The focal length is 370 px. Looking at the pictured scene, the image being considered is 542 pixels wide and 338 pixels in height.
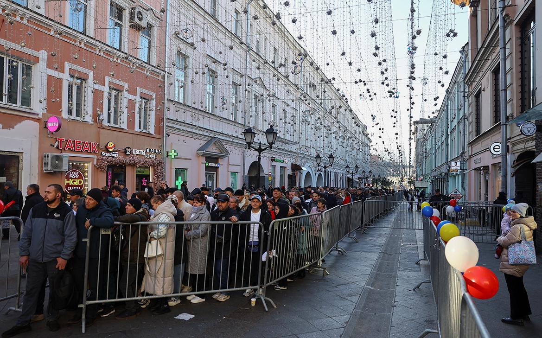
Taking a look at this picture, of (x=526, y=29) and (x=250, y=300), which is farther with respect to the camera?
(x=526, y=29)

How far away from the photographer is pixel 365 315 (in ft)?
17.4

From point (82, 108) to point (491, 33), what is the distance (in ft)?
57.9

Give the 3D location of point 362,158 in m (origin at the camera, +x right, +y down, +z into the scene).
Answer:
(13.45, -1.49, 54.69)

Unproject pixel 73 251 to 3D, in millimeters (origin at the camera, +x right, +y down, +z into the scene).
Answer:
(-2526, 1058, 4785)

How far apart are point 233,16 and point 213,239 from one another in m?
20.9

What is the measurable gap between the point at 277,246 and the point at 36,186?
221 inches

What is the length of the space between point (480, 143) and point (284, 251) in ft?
59.9

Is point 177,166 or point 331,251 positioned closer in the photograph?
point 331,251

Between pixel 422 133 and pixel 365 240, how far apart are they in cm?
6520

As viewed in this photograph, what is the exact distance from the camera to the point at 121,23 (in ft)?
55.0

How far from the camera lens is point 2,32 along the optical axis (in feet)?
39.2

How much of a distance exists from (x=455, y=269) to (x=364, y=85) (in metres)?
12.3

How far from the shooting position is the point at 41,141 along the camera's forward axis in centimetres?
1319

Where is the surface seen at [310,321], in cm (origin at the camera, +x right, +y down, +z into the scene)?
(53, 204, 500)

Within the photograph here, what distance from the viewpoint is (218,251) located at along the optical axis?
5773mm

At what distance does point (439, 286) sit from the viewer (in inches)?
178

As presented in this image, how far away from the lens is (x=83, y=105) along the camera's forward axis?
14.9 m

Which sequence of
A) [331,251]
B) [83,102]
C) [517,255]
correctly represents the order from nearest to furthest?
[517,255]
[331,251]
[83,102]

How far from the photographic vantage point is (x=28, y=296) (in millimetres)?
4551

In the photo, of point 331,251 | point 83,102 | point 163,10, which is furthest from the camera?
point 83,102

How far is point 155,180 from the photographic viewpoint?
18.1m

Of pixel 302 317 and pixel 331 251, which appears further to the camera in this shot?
pixel 331 251
